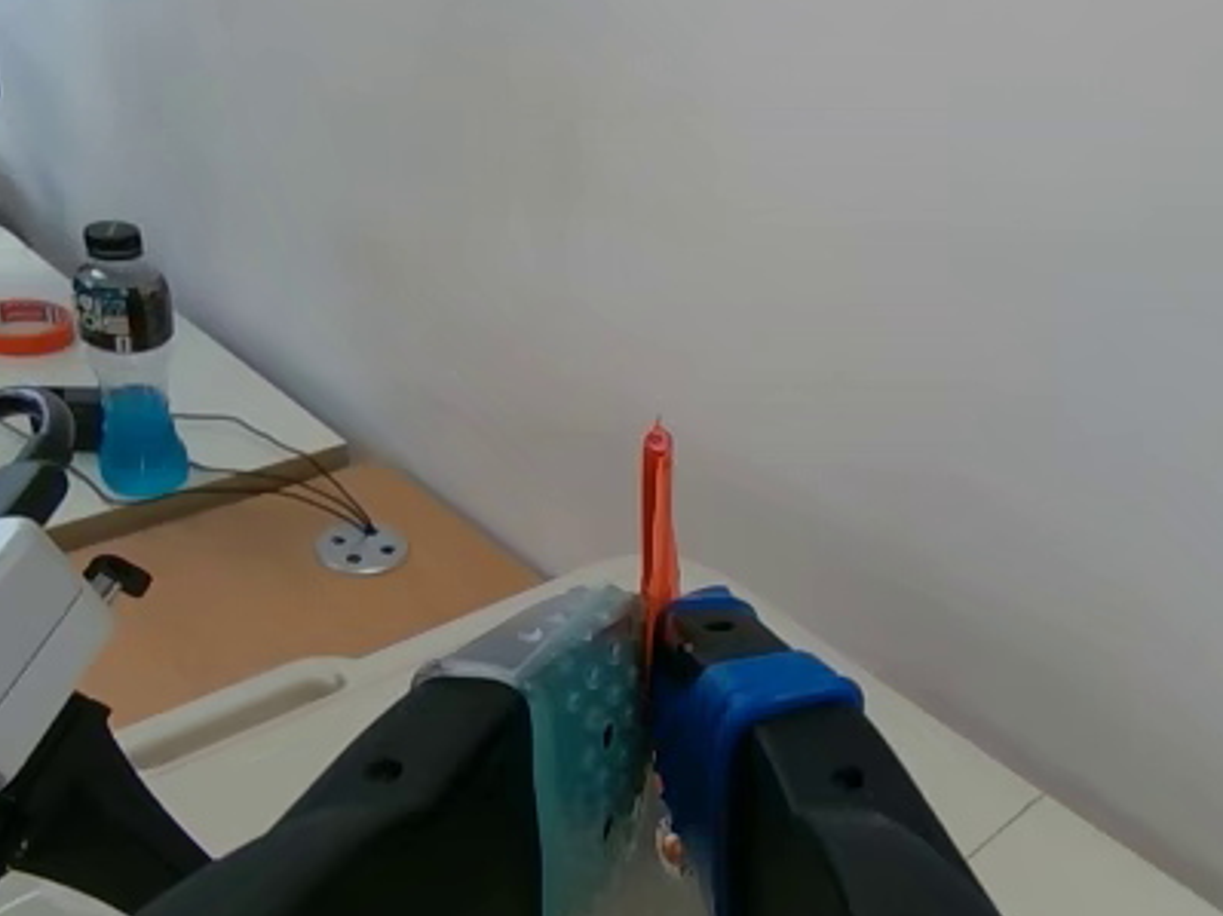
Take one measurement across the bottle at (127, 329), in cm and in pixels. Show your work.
Real size ≈ 23.1 cm
Edge pixels: (112, 223), (151, 499)
Size in the image = sqrt((151 - 112)^2 + (499 - 223)^2) = 279 px
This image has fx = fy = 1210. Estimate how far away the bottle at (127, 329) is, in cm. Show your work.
Distance from the camera = focal length * real size / size in the image = 1210 * 23.1 / 279 = 100.2 cm
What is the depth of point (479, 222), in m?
0.937
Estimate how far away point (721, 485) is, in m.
0.872
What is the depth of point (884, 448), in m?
0.765
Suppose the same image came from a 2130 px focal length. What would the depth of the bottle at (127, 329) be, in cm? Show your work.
Distance from the camera = focal length * real size / size in the image = 2130 * 23.1 / 279 = 176.4 cm
